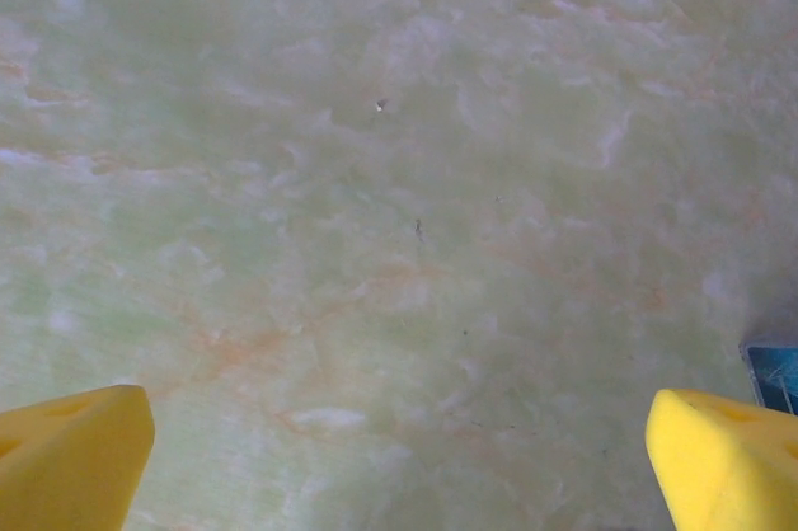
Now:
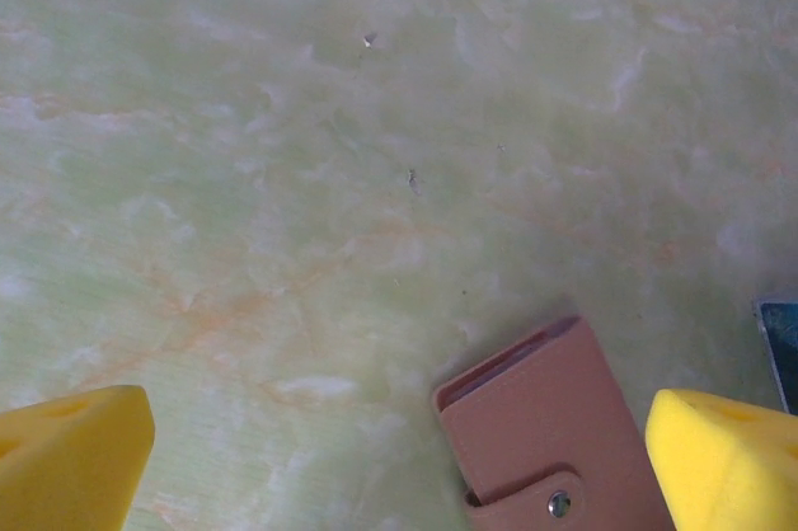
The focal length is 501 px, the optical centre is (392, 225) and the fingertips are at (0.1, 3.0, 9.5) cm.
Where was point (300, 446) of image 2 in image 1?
[312, 474]
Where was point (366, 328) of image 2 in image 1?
[375, 364]
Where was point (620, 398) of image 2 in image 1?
[616, 435]
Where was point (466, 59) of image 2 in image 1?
[468, 121]
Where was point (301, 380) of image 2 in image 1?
[315, 411]
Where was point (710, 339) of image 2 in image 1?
[700, 381]
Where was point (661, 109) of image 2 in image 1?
[647, 166]
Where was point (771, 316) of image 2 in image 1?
[759, 360]
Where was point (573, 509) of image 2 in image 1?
out of view
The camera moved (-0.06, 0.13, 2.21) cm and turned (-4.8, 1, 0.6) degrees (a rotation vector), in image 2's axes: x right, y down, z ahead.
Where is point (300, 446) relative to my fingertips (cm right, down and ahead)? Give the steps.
In image 1: (312, 474)
Lens distortion: small
Without the rotation = (312, 474) rotated by (4.8, -1, -0.6) degrees = (308, 425)
Disparity in y = 425 − 446 = -21 px
Pixels from centre = 425 − 225 = 200 px
Depth = (focal length × move down − pixels from centre × move ahead) ÷ disparity = (501 × 0.13 − 200 × 2.21) ÷ (-21) = (65.13 − 442) ÷ (-21) = -376.87 ÷ (-21) = 17.9 cm
Right of the camera = (x − centre x) × depth ÷ focal length = (300 − 392) × 17.9 ÷ 501 = -3.3 cm
Down from the camera = (y − centre y) × depth ÷ focal length = (446 − 225) × 17.9 ÷ 501 = 7.9 cm
Offset = (right, down, depth) − fingertips = (-3.3, 7.9, 17.9) − (0.1, 3.0, 9.5) = (-3.4, 4.9, 8.4) cm
Is that point where the fingertips would close? no
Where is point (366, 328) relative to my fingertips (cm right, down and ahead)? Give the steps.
In image 1: (375, 364)
Lens distortion: small
Without the rotation = (375, 364) rotated by (4.8, -1, -0.6) degrees = (368, 320)
Disparity in y = 320 − 328 = -8 px, too small to triangulate
Depth ≈ 19.6 cm
Right of the camera = (x − centre x) × depth ÷ focal length = (366 − 392) × 19.6 ÷ 501 = -1.0 cm
Down from the camera = (y − centre y) × depth ÷ focal length = (328 − 225) × 19.6 ÷ 501 = 4.0 cm
Offset = (right, down, depth) − fingertips = (-1.0, 4.0, 19.6) − (0.1, 3.0, 9.5) = (-1.1, 1.0, 10.1) cm
Is that point where the fingertips would close? no
